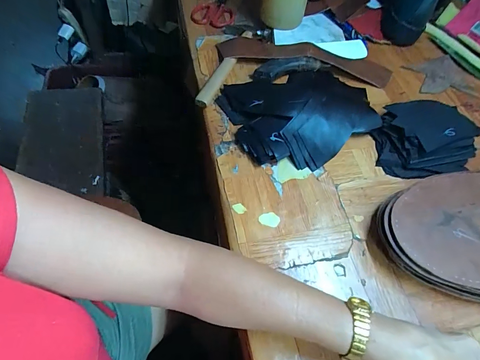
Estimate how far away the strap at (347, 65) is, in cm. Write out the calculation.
Edges: (220, 43), (391, 74)
True size ≈ 33.5 cm
Size in the image = √((391 − 220)² + (74 − 43)²) = 174 px
Focal length ≈ 300 px
Depth = focal length × true size ÷ size in the image = 300 × 33.5 ÷ 174 = 57.8 cm
